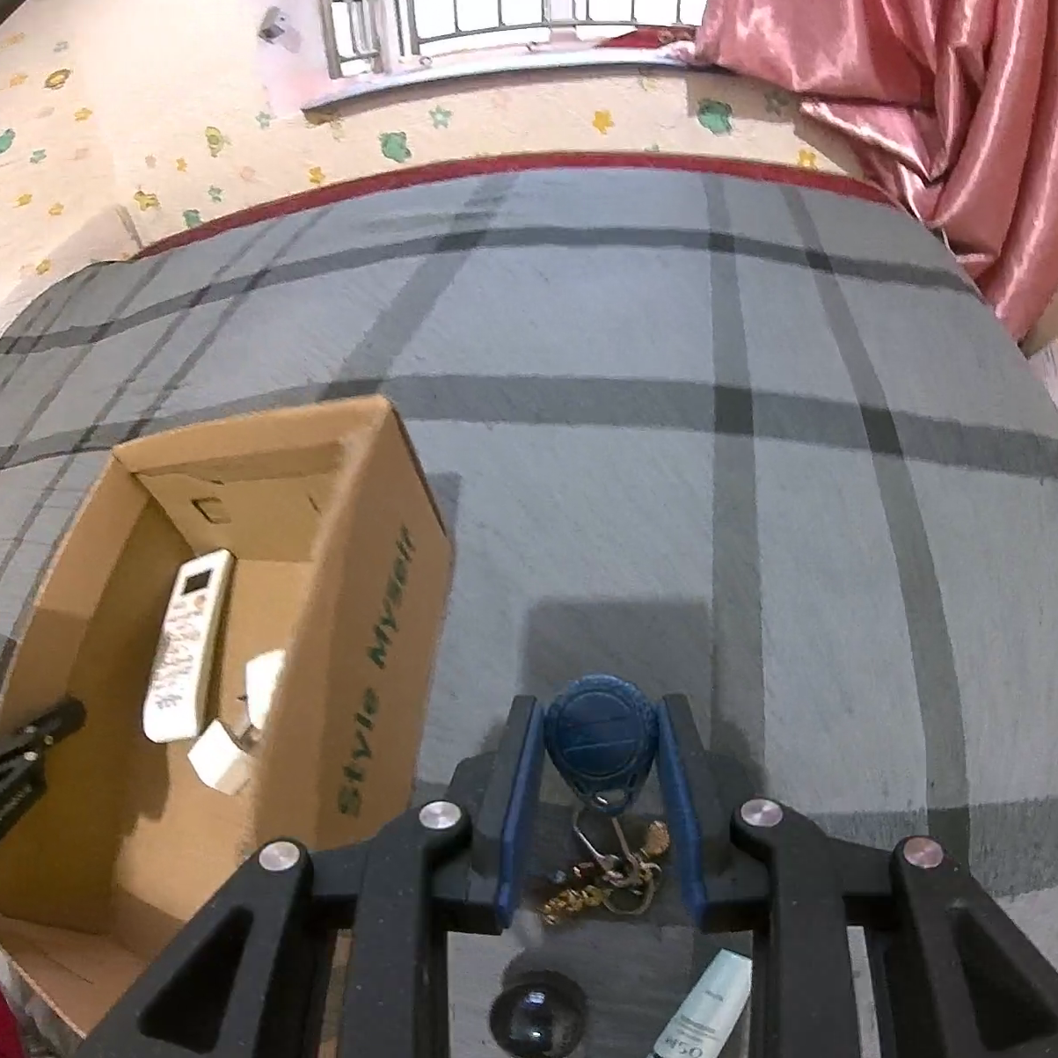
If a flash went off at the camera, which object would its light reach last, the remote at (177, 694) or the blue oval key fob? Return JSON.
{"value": "the remote"}
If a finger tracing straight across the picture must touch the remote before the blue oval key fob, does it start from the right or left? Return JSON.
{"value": "left"}
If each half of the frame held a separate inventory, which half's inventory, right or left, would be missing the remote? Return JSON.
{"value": "right"}
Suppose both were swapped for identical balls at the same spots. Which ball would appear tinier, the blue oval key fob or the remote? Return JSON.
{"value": "the remote"}
